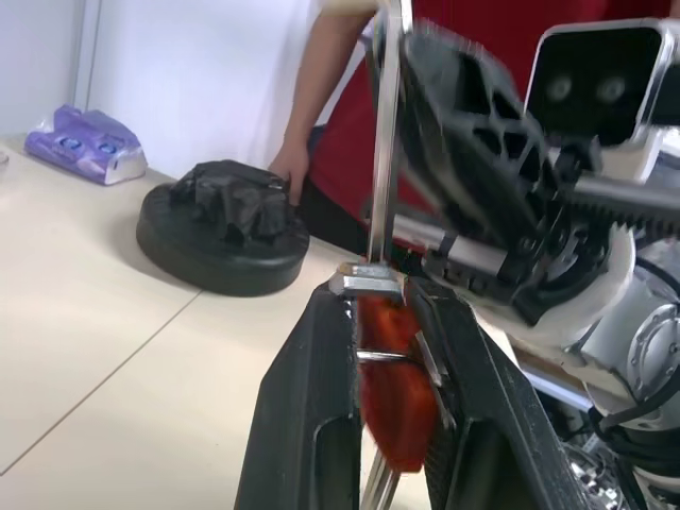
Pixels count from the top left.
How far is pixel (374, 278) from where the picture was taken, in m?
0.093
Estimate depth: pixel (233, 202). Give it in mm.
462
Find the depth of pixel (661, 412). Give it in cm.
19.1
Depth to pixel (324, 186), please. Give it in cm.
69.9
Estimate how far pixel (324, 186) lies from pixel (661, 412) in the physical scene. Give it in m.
0.569
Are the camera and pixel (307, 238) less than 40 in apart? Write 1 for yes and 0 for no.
1
